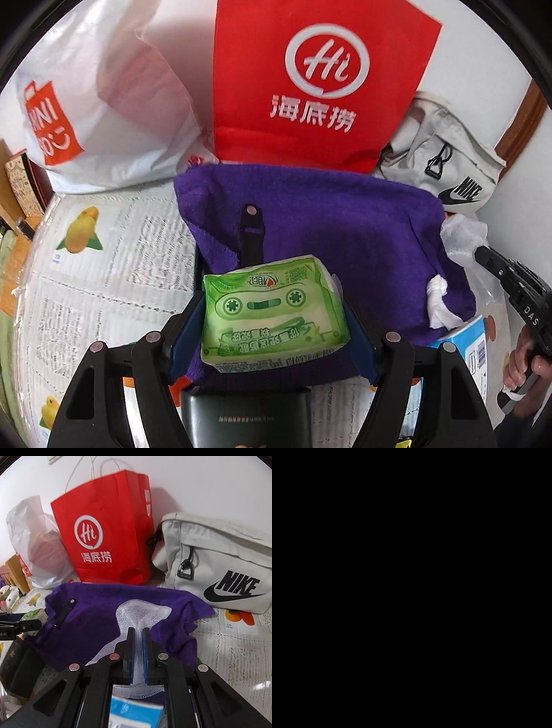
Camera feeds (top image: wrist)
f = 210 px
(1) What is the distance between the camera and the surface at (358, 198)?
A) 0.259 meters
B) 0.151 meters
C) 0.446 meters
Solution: A) 0.259 meters
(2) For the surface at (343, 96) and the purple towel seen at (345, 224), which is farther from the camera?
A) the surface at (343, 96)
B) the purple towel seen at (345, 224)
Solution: B) the purple towel seen at (345, 224)
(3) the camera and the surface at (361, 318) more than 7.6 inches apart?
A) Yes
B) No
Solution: B) No
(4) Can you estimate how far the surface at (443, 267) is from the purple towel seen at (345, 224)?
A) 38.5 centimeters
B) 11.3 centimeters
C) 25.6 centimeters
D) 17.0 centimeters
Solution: D) 17.0 centimeters
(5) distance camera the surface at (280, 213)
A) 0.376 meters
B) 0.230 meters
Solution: B) 0.230 meters
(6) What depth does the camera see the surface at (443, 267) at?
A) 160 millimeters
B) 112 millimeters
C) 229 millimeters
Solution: C) 229 millimeters
